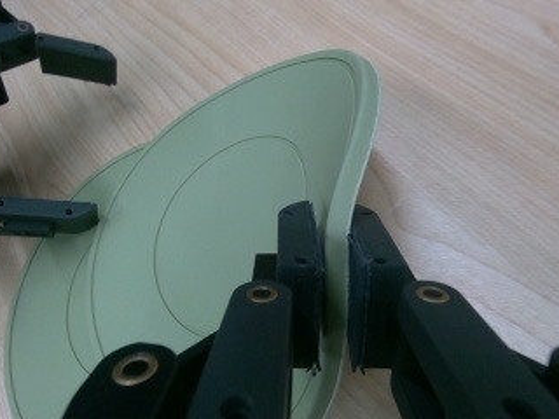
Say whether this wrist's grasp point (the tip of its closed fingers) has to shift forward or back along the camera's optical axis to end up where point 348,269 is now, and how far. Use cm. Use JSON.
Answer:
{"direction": "back", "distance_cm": 2.4}

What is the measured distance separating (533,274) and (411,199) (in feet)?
0.17

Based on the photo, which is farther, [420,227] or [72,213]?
[72,213]

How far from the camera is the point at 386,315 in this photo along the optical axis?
0.254 feet

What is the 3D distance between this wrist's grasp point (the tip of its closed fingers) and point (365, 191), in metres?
0.06

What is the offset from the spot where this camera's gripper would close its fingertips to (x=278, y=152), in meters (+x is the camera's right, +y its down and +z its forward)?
(-0.013, -0.030, 0.047)

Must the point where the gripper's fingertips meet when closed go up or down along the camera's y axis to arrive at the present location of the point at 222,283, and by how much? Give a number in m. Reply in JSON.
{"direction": "down", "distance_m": 0.022}

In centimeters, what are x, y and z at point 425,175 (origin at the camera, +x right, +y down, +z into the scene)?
(6.1, -1.4, 15.6)

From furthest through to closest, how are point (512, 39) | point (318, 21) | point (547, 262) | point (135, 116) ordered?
point (135, 116) → point (318, 21) → point (512, 39) → point (547, 262)

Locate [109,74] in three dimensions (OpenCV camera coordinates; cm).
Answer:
(-9.9, -7.9, 22.4)

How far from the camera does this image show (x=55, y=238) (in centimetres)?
20.5

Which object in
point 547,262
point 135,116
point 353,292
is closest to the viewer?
point 353,292

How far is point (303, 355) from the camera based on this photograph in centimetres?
7.9

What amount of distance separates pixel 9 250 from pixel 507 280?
26.0cm

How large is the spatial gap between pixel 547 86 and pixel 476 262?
0.267 ft

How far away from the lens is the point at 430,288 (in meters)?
0.07

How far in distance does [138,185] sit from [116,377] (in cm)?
15.3

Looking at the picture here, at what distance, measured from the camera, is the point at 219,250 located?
157 mm

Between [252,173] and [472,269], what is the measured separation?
0.09 meters

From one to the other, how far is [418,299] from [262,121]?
121mm

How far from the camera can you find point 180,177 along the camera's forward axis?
0.600ft

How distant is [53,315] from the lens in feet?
0.61

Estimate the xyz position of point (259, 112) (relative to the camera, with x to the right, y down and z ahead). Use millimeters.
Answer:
(-9, -44, 172)

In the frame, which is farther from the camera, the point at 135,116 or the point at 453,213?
the point at 135,116

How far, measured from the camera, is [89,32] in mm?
294

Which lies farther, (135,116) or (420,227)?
(135,116)

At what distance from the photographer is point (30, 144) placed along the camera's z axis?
26.5 centimetres
